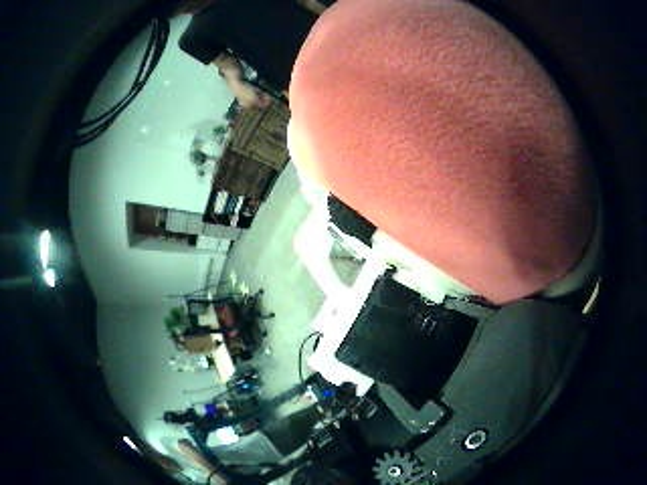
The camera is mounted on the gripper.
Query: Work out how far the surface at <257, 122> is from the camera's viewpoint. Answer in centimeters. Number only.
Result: 143.3
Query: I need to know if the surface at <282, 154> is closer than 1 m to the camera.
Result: no
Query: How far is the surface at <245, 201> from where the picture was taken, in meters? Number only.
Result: 2.263
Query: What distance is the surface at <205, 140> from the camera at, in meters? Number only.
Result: 1.369
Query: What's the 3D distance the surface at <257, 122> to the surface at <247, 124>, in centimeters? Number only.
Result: 12.4
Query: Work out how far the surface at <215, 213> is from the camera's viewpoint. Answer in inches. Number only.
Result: 79.1
